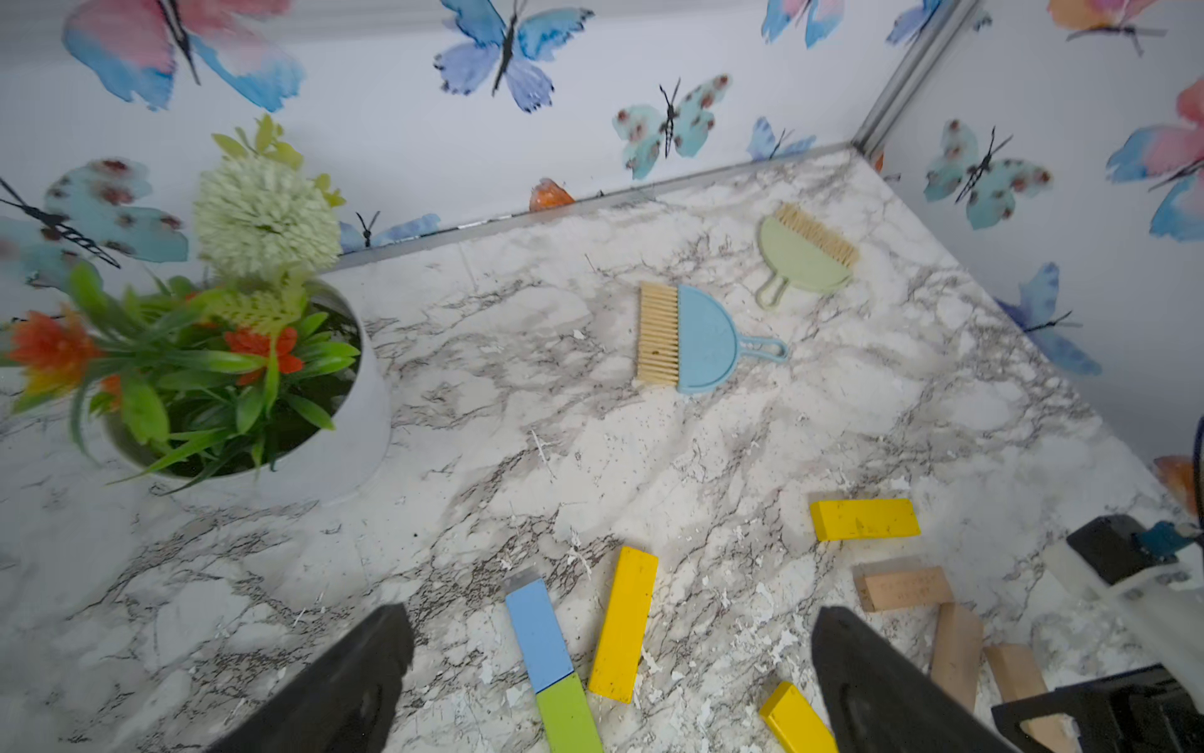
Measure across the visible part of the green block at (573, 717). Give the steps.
True size ≈ 3.0 cm
Edges: (545, 727), (590, 712)
Size in the image = √((590 − 545)² + (727 − 712)²) = 47 px
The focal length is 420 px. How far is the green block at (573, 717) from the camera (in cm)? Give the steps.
Distance from the camera = focal length × true size / size in the image = 420 × 3.0 / 47 = 26.8 cm
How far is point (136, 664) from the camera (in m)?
0.26
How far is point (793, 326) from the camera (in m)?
0.46
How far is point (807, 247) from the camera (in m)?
0.51
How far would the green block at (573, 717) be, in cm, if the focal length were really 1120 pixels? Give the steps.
Distance from the camera = focal length × true size / size in the image = 1120 × 3.0 / 47 = 71.5 cm
